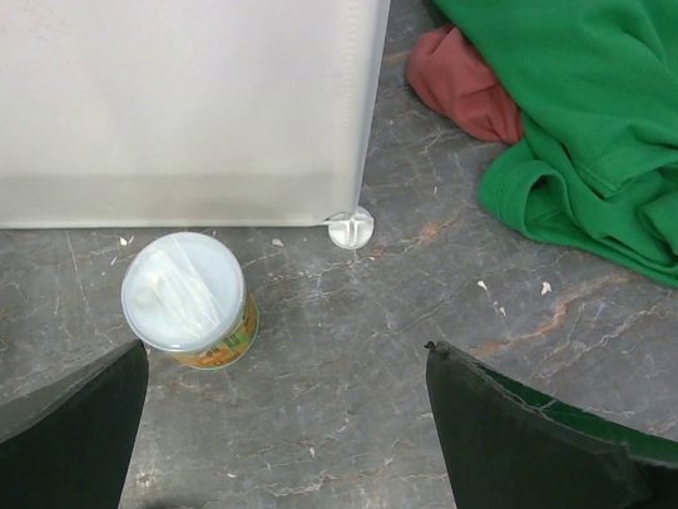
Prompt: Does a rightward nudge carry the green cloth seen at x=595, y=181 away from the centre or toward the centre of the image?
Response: away from the centre

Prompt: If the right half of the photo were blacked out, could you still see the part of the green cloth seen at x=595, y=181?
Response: no

